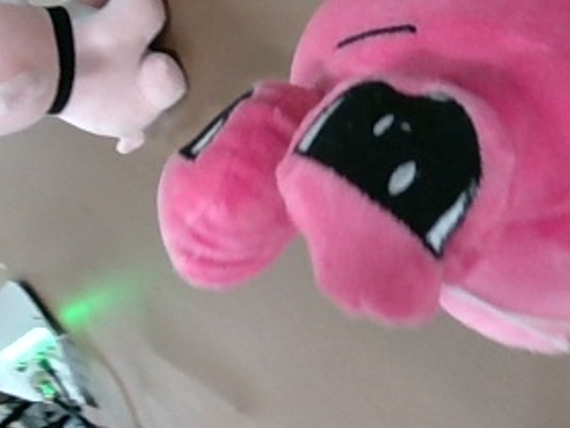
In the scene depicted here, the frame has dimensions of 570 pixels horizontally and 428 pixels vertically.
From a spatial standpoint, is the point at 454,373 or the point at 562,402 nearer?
the point at 562,402

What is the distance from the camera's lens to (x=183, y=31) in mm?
557

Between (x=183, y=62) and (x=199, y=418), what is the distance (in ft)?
1.684

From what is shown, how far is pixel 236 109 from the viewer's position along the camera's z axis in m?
0.223

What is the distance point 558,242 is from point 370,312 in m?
0.052

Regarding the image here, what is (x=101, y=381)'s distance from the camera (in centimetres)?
124.9

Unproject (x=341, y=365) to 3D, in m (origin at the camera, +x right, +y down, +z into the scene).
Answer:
(0.044, 0.118, 0.608)

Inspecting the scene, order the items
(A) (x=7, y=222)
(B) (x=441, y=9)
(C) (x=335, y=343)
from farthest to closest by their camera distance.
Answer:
(A) (x=7, y=222)
(C) (x=335, y=343)
(B) (x=441, y=9)

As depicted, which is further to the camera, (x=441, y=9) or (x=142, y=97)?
(x=142, y=97)

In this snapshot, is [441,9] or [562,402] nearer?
[441,9]

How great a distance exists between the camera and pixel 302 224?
19.0 cm

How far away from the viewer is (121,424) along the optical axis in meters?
1.276

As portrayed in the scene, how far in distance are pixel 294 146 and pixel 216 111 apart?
0.383 meters

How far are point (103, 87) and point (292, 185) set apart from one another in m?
0.392

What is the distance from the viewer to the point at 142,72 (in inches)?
22.25

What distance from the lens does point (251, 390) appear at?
78.1 cm

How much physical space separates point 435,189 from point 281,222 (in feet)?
0.183

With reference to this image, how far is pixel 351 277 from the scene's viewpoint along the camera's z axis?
0.586ft

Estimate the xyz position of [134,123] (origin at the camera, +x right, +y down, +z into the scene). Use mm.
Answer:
(-108, -65, 590)

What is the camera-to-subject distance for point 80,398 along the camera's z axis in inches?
51.17

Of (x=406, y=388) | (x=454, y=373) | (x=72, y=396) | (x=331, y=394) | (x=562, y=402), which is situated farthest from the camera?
(x=72, y=396)

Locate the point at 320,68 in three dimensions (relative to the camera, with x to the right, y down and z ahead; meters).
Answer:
(0.011, -0.042, 0.235)

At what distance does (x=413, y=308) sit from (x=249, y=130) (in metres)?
0.069
